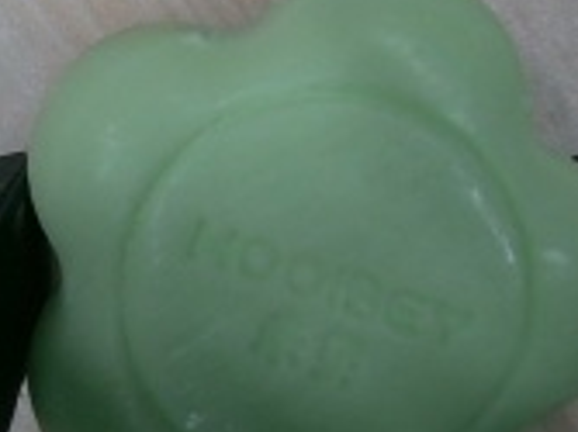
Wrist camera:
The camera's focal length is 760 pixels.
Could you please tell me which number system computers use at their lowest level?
Binary
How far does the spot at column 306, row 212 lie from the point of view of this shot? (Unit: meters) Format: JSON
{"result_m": 0.063}
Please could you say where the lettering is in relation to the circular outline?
The lettering is inside the circular outline.
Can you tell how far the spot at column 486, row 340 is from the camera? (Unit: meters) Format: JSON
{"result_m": 0.066}
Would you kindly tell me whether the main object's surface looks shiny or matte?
Somewhat shiny
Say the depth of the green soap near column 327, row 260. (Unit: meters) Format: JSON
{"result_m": 0.063}
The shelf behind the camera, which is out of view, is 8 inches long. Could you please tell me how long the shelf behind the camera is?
The shelf behind the camera is 8 inches long.
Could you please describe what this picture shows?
It is a blurry close-up of a pale green object with rounded lobes and faint raised lettering inside a circle, with a pale surface behind it and a dark shape at the left edge.
